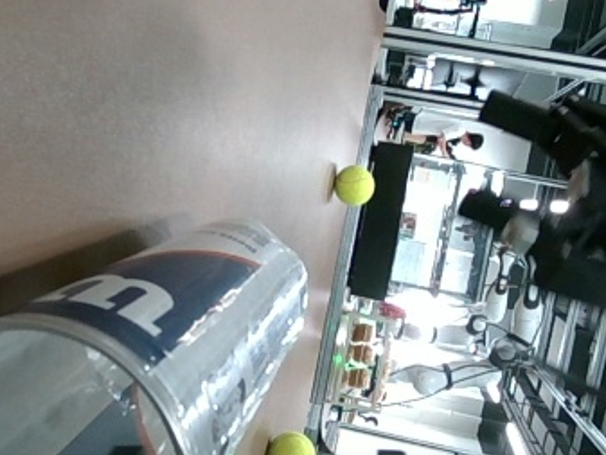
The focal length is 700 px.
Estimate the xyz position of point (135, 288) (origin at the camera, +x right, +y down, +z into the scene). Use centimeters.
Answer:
(-4.7, 1.7, 19.5)

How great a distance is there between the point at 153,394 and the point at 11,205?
0.075m

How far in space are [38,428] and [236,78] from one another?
258 millimetres

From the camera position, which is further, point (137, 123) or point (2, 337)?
point (137, 123)

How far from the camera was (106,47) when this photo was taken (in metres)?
0.240

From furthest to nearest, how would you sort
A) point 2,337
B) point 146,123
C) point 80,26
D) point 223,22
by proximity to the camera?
point 223,22 → point 146,123 → point 80,26 → point 2,337

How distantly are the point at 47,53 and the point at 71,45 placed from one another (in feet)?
0.049

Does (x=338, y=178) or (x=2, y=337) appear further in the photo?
(x=338, y=178)

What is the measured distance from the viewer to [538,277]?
408 mm

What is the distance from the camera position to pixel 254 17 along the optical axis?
0.435 m

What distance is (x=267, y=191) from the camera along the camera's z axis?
583 mm

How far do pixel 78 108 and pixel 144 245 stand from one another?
97 mm

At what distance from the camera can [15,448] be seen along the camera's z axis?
0.669 feet

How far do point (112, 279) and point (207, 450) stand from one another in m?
0.057

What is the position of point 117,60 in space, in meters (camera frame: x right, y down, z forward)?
(-0.066, -0.060, 0.250)

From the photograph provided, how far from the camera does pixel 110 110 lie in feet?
0.828

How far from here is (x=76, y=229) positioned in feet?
0.790

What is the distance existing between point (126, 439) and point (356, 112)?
3.850ft

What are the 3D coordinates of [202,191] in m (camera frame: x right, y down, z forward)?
(-0.056, -0.020, 0.390)

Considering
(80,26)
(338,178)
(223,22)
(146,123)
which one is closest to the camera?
(80,26)

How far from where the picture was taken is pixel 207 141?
381 millimetres

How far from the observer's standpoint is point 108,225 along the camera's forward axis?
0.269 metres

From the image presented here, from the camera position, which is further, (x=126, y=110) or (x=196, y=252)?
(x=126, y=110)
